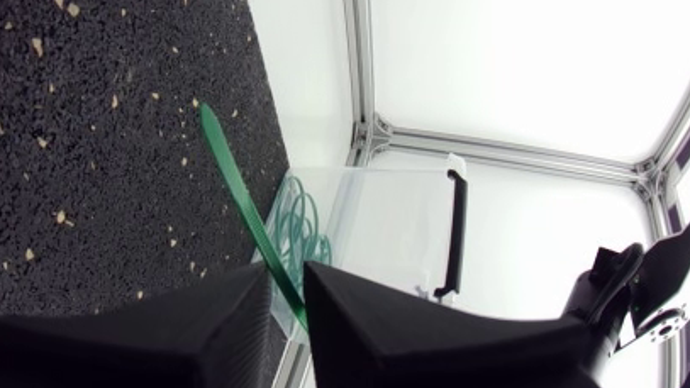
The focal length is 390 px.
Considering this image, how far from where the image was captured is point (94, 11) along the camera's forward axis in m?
0.12

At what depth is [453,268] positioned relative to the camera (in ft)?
0.96

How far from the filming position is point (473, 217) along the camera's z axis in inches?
30.41

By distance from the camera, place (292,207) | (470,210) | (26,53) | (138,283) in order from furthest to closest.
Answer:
(470,210) > (292,207) > (138,283) > (26,53)

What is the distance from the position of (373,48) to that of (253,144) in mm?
481

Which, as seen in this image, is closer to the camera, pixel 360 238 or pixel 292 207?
pixel 360 238

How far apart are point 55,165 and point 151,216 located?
0.246 feet

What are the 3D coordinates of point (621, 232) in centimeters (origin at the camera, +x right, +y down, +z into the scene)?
(64.2, 10.0, 71.8)

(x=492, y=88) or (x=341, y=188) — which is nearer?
(x=341, y=188)

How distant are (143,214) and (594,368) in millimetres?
306

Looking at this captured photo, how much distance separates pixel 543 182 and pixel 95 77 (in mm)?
888

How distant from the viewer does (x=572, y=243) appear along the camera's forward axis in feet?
2.35

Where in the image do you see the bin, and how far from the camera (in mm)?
[395, 210], 349 mm

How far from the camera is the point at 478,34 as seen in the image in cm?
63.3

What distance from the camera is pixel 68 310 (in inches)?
5.30

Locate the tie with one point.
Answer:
(228,171)

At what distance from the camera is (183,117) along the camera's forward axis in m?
0.20

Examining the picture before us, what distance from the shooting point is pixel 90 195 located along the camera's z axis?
0.468ft

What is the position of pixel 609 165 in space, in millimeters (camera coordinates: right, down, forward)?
(652, -56, 780)
